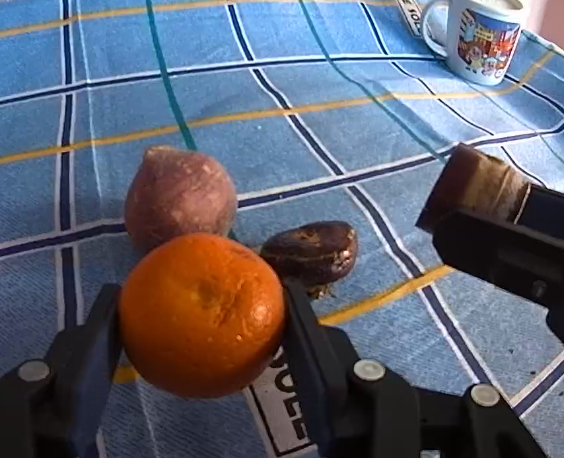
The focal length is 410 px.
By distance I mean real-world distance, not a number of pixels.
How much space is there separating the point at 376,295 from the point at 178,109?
7.23 inches

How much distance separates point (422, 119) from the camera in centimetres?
29.4

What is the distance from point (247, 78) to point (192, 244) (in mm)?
241

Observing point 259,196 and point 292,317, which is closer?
point 292,317

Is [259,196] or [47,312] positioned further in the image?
[259,196]

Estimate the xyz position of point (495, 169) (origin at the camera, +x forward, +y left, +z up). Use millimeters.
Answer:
(114, -69, 17)

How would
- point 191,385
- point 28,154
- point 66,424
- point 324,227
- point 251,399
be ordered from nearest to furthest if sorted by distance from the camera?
point 66,424 < point 191,385 < point 251,399 < point 324,227 < point 28,154

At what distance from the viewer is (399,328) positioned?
168 mm

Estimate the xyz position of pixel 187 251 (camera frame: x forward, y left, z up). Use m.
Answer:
(0.103, 0.024, -0.006)

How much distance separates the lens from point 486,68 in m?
0.375

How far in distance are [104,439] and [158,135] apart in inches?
7.27

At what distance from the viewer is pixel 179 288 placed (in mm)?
95

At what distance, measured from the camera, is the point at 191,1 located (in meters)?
0.325

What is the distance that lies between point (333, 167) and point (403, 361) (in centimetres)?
12.6

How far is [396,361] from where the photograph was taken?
15.7 cm

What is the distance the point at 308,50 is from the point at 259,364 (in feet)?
1.064

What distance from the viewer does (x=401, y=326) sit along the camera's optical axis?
17.0 centimetres

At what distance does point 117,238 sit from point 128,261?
0.015 m

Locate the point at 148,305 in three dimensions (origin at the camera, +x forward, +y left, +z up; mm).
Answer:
(93, 32, -19)

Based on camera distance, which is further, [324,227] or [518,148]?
[518,148]

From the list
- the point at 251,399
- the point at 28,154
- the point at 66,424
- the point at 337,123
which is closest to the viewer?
the point at 66,424

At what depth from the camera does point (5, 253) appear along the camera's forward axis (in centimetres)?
16.1

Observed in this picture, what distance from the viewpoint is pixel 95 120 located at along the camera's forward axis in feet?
0.810
